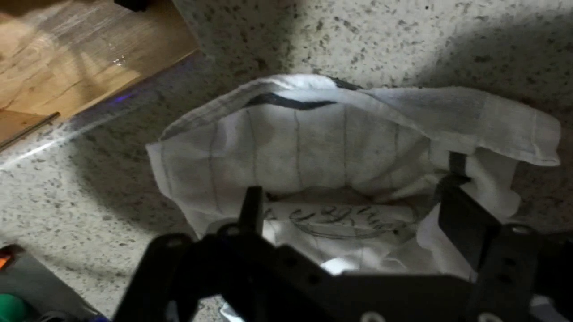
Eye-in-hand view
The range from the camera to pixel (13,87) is 1337 mm.
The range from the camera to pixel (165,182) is 259 mm.
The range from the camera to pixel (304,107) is 240 mm.
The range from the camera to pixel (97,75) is 1273 mm.
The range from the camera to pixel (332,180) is 266 mm.
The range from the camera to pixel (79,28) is 1167 mm.
